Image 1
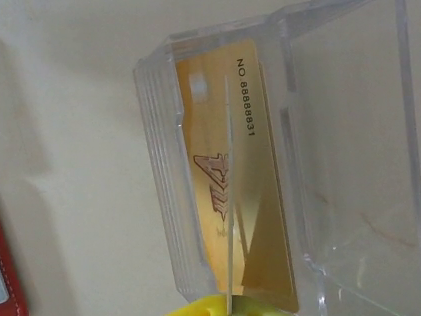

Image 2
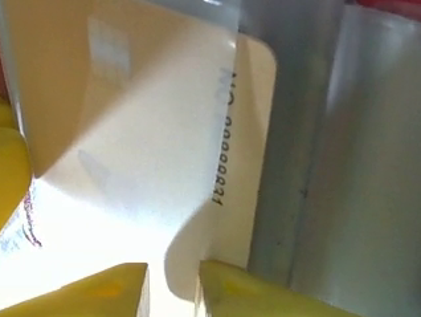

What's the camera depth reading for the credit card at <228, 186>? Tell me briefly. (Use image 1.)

It's about 133 mm away.

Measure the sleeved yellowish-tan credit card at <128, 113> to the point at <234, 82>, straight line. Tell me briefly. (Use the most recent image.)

roughly 24 mm

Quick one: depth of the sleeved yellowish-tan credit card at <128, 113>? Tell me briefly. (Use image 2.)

About 87 mm.

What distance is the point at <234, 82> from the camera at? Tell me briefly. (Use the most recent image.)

70 mm.

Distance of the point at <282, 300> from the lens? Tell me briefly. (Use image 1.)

About 124 mm from the camera.

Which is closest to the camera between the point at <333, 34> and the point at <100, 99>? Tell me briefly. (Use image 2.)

Should be the point at <333, 34>.

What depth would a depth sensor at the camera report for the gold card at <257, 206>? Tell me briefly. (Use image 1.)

I'd say 127 mm.

